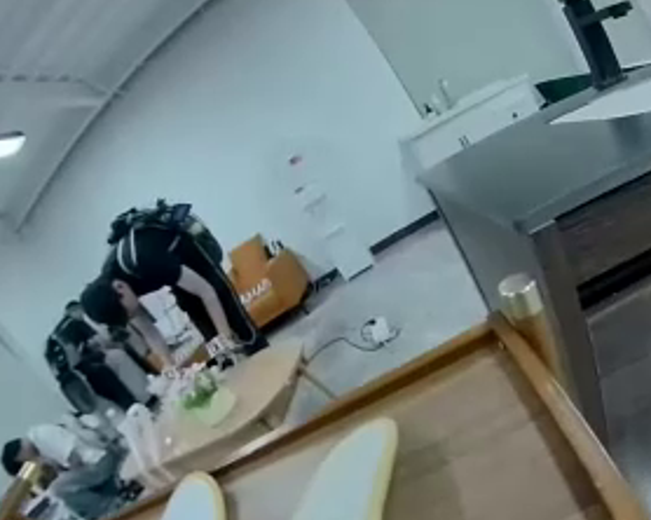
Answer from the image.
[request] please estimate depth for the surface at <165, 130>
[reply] 3.19 m or so.
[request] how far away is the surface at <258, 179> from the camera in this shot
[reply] Depth: 3.24 m.
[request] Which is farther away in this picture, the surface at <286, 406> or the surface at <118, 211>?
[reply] It would be the surface at <118, 211>.
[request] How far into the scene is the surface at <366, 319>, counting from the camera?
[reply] 2.14 m from the camera.
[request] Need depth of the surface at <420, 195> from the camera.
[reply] The surface at <420, 195> sits about 3.11 m away.
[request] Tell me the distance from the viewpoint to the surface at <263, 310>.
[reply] Its depth is about 2.98 m.
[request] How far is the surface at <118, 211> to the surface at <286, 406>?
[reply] approx 3.25 m
